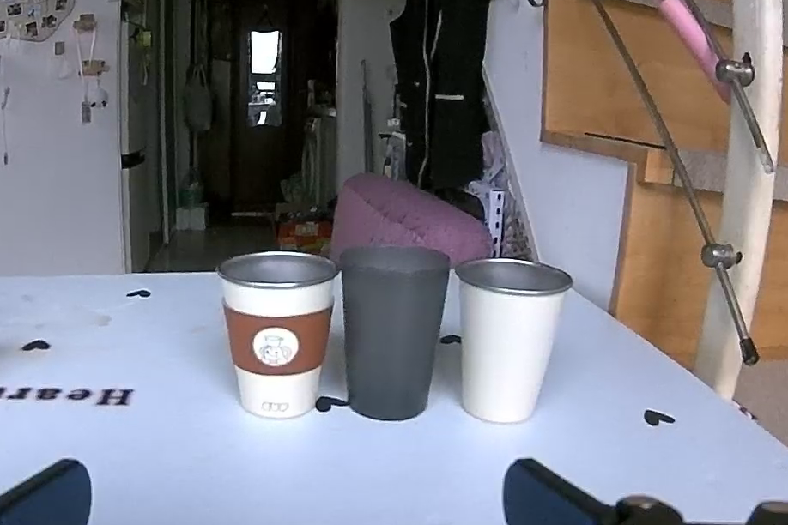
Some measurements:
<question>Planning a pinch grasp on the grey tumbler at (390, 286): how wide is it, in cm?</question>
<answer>6.2 cm</answer>
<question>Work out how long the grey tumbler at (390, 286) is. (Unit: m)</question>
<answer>0.122 m</answer>
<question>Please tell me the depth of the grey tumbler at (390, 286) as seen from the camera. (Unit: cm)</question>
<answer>39.9 cm</answer>
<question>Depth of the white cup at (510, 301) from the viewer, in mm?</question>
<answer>388 mm</answer>
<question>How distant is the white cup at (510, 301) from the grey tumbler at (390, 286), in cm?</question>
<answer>7.6 cm</answer>
